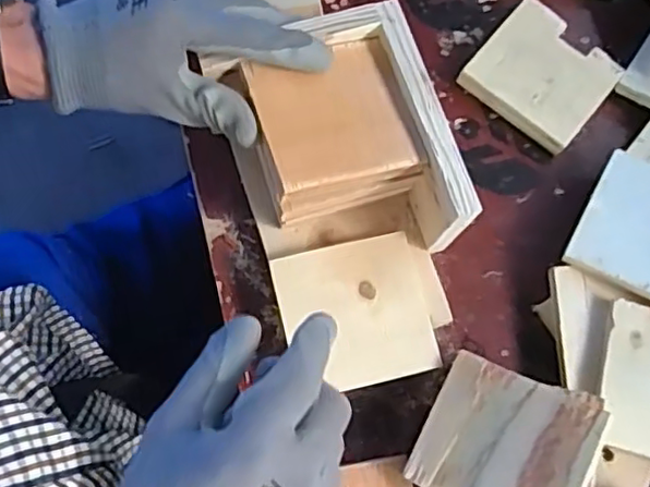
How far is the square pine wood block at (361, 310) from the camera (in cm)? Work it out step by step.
Edge pixels: (283, 328), (437, 292)
Real size ≈ 10.0 cm
Apparent size = √((437 - 283)² + (328 - 292)²) = 158 px
Focal length ≈ 680 px
Distance from the camera = focal length × real size / apparent size = 680 × 10.0 / 158 = 43.0 cm
